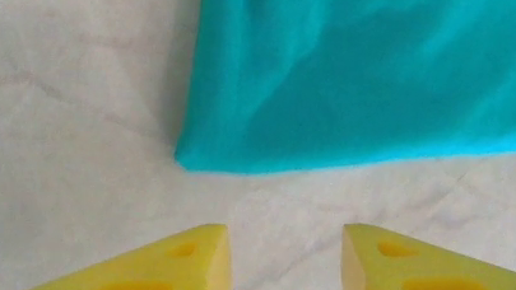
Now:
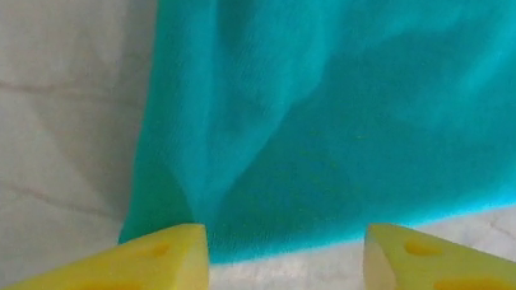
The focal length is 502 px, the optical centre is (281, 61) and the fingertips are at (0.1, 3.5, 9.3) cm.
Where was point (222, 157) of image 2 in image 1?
[248, 90]
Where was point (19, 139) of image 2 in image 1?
[108, 77]
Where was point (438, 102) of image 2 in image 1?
[404, 64]
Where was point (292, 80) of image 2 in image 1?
[297, 42]
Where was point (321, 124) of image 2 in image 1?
[316, 78]
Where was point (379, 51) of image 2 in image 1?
[358, 23]
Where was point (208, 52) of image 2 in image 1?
[238, 16]
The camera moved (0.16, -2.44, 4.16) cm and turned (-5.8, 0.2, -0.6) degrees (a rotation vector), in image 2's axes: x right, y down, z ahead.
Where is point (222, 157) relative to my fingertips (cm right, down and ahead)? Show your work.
In image 1: (248, 90)
Lens distortion: small
Corrected for the turn = (248, 90) rotated by (5.8, -0.2, 0.6) degrees = (246, 39)
Shift in y = 39 - 157 = -118 px
Pixels from centre = 39 - 61 = -22 px
Depth = (focal length × move down - pixels from centre × move ahead) / shift = (502 × (-2.44) - (-22) × 4.16) / (-118) = (-1224.88 - (-91.52)) / (-118) = -1133.36 / (-118) = 9.6 cm
Right of the camera = (x - centre x) × depth / focal length = (222 - 281) × 9.6 / 502 = -1.1 cm
Down from the camera = (y - centre y) × depth / focal length = (157 - 61) × 9.6 / 502 = 1.8 cm
From the fingertips = (right, down, depth) - fingertips = (-1.1, 1.8, 9.6) - (0.1, 3.5, 9.3) = (-1.2, -1.7, 0.3) cm
Is that point where the fingertips would close? maybe
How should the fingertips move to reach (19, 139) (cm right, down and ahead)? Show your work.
In image 1: (108, 77)
Lens distortion: small
Corrected for the turn = (108, 77) rotated by (5.8, -0.2, 0.6) degrees = (106, 24)
Shift in y = 24 - 139 = -115 px
Pixels from centre = 24 - 61 = -37 px
Depth = (focal length × move down - pixels from centre × move ahead) / shift = (502 × (-2.44) - (-37) × 4.16) / (-115) = (-1224.88 - (-153.92)) / (-115) = -1070.96 / (-115) = 9.3 cm
Right of the camera = (x - centre x) × depth / focal length = (19 - 281) × 9.3 / 502 = -4.9 cm
Down from the camera = (y - centre y) × depth / focal length = (139 - 61) × 9.3 / 502 = 1.4 cm
From the fingertips = (right, down, depth) - fingertips = (-4.9, 1.4, 9.3) - (0.1, 3.5, 9.3) = (-5.0, -2.1, 0.0) cm
Is that point where the fingertips would close? no
